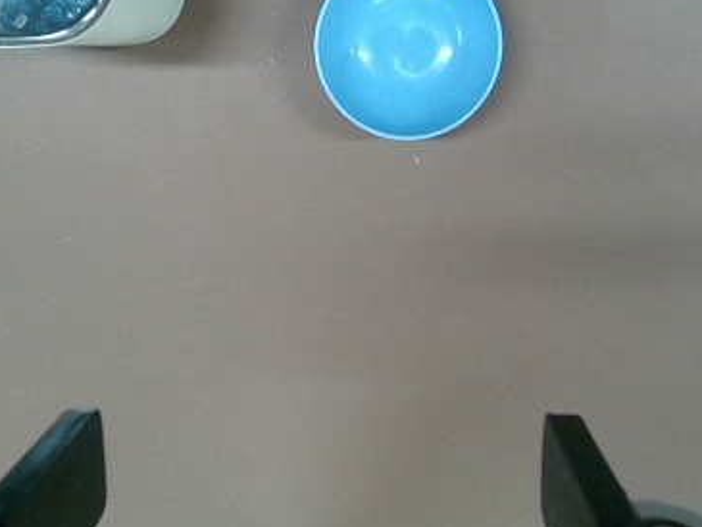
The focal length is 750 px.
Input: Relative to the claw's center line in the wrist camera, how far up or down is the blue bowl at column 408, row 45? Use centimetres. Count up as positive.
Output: +12.7
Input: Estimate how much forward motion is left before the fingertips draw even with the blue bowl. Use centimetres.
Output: 42.2
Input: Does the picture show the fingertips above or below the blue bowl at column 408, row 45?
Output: below
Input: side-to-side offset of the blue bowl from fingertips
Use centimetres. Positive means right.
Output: +4.0
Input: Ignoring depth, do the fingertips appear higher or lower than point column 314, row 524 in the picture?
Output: higher
